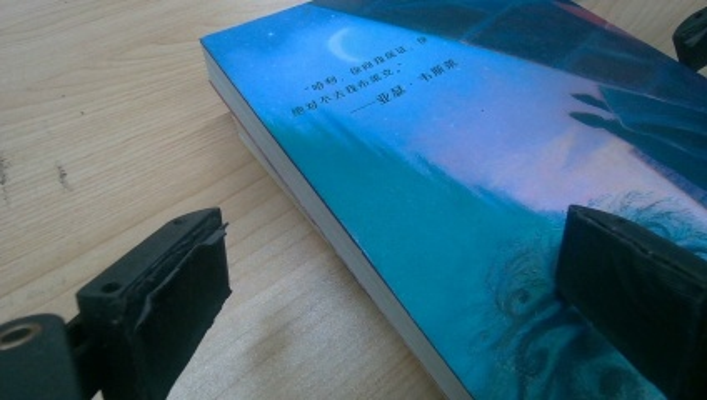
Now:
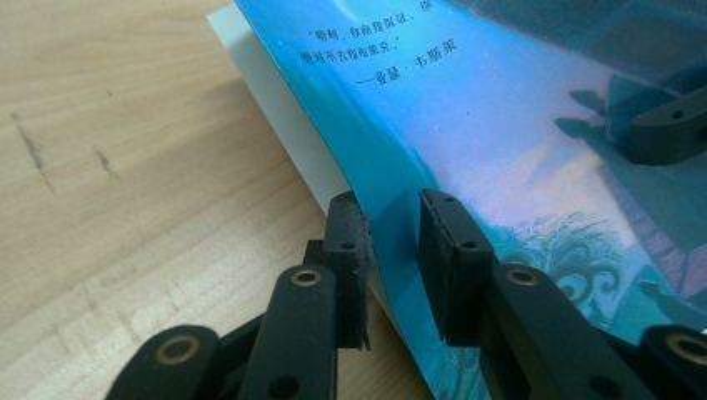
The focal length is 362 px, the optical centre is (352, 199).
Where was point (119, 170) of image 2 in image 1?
[73, 183]
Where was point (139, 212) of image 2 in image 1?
[82, 223]
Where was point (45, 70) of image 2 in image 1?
[32, 98]
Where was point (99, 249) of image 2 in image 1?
[35, 260]
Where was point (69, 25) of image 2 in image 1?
[63, 59]
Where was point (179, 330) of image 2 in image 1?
on the gripper
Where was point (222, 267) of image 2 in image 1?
hidden
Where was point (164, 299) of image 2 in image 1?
hidden
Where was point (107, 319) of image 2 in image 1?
hidden
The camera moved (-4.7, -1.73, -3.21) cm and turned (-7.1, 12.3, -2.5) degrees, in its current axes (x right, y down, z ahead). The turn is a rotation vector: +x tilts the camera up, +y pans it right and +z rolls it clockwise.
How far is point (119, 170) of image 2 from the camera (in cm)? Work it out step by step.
In image 1: (73, 183)
Lens distortion: small
With the camera's turn undone = (73, 183) rotated by (7.1, -12.3, 2.5) degrees = (-83, 111)
Shift in x = -83 - 119 = -202 px
Pixels from centre = -83 - 352 = -435 px
Depth = (focal length × move right - pixels from centre × move ahead) / shift = (362 × (-4.7) - (-435) × (-3.21)) / (-202) = (-1701.4 - 1396.35) / (-202) = -3097.75 / (-202) = 15.3 cm
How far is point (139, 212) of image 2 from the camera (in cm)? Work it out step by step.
In image 1: (82, 223)
Lens distortion: small
With the camera's turn undone = (82, 223) rotated by (7.1, -12.3, 2.5) degrees = (-65, 162)
Shift in x = -65 - 139 = -204 px
Pixels from centre = -65 - 352 = -417 px
Depth = (focal length × move right - pixels from centre × move ahead) / shift = (362 × (-4.7) - (-417) × (-3.21)) / (-204) = (-1701.4 - 1338.57) / (-204) = -3039.97 / (-204) = 14.9 cm
